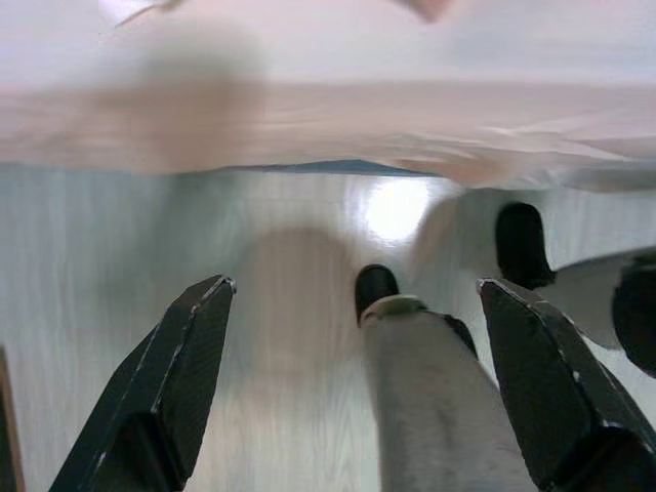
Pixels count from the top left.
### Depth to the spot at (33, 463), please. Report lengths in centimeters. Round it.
Roughly 66 cm from the viewpoint.

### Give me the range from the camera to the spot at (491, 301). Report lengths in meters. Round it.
Estimated at 0.11 m.

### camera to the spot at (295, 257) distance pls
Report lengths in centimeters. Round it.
The camera is 62 cm from the spot at (295, 257).

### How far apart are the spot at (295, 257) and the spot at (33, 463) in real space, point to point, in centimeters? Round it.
approx 54 cm

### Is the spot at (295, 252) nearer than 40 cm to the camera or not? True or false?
false

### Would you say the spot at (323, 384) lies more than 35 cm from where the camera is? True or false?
true

